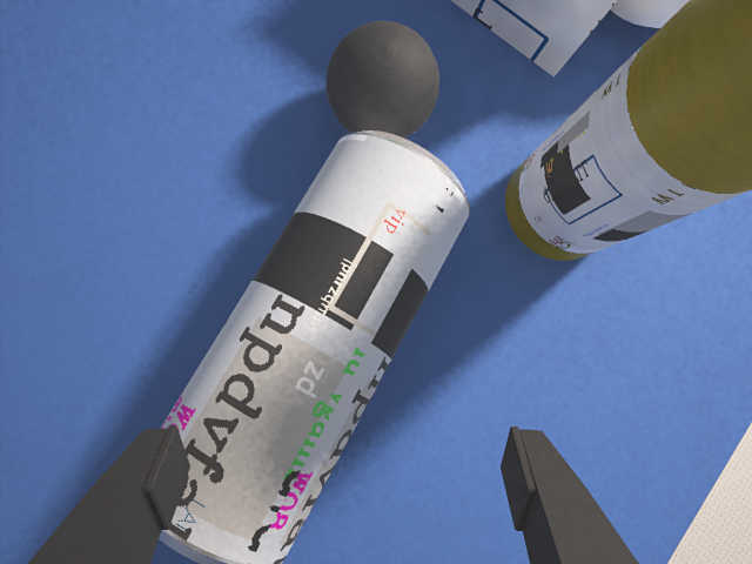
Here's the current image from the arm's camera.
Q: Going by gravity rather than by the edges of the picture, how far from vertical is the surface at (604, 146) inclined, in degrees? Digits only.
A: 0
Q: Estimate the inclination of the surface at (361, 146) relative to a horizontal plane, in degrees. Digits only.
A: 38
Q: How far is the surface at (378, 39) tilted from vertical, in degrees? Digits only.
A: 74
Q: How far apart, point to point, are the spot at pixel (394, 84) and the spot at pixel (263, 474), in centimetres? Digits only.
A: 13
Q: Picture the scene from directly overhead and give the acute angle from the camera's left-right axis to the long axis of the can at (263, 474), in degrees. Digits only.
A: 61
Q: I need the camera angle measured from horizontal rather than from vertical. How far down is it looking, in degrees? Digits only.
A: 79
